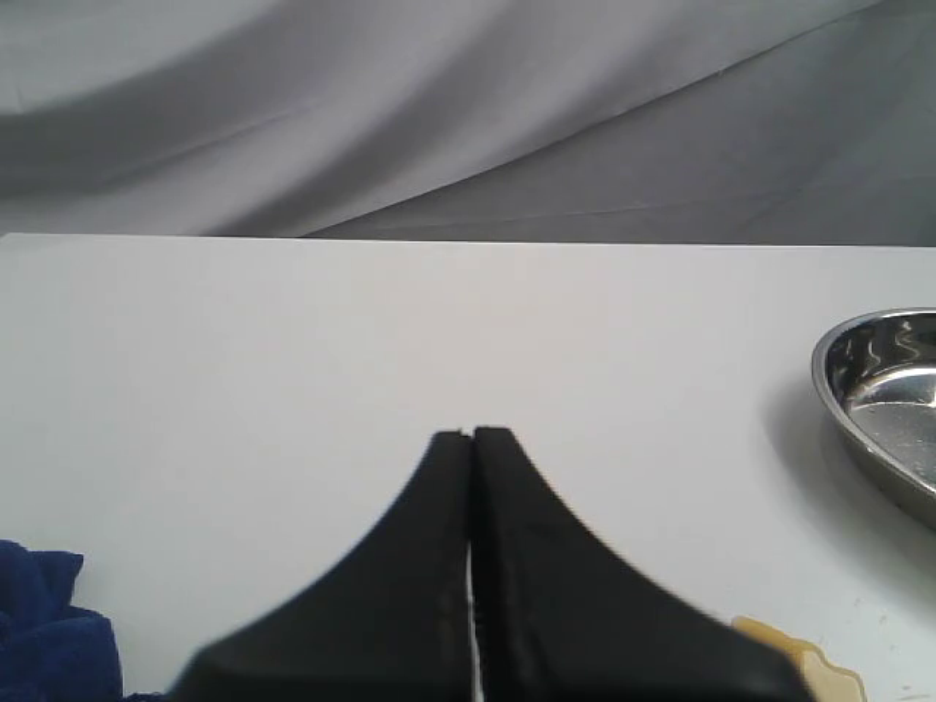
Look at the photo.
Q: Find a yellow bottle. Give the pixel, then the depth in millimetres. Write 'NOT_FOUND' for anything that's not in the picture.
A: NOT_FOUND
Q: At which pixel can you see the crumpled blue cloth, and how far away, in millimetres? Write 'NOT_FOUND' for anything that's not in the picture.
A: column 46, row 620, 299 millimetres
